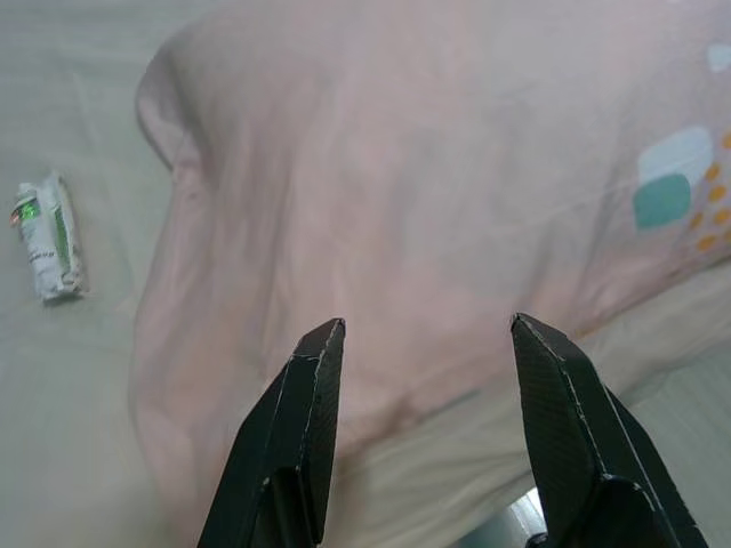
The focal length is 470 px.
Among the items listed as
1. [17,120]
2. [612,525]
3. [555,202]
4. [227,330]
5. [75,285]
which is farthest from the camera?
[17,120]

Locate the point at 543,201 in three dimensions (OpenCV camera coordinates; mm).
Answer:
(67, -27, 180)

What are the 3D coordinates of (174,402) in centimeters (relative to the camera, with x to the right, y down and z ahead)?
(-11.2, 7.5, 26.4)

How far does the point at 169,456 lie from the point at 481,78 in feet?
0.826

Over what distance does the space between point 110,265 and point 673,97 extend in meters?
0.367

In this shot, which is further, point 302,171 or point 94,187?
point 94,187

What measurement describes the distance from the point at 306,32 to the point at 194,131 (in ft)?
0.604

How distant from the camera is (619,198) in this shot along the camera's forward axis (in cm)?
18.0

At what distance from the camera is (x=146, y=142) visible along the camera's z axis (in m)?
0.416

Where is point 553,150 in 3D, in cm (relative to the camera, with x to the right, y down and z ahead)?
(7.1, -4.7, 18.1)

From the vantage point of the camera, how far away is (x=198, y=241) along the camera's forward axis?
1.078 ft

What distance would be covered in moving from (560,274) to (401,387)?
7.6 centimetres

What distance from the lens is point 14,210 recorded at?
39.0cm

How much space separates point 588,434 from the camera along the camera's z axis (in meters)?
0.074

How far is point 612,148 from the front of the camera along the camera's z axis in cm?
17.9

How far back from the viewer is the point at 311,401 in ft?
0.267

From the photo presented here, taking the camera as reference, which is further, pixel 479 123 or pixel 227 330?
pixel 227 330

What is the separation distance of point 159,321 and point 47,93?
33.1 centimetres

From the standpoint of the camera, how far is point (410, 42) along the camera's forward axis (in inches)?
8.22

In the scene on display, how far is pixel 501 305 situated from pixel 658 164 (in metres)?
0.081

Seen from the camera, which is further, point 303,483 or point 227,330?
point 227,330

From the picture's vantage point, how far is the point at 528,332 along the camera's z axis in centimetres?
10.4

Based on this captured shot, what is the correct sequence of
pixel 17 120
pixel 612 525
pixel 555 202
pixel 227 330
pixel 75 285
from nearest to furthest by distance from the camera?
1. pixel 612 525
2. pixel 555 202
3. pixel 227 330
4. pixel 75 285
5. pixel 17 120
